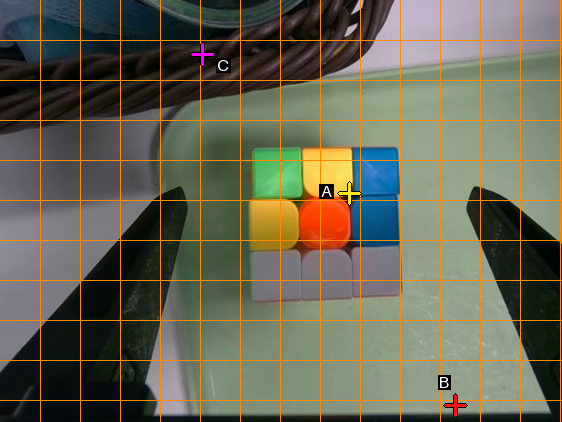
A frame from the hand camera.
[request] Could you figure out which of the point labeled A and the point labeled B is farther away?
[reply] It's the point labeled B.
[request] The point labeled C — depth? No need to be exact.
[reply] Close to 107 millimeters.
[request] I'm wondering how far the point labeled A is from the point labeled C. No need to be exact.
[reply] 71 millimeters
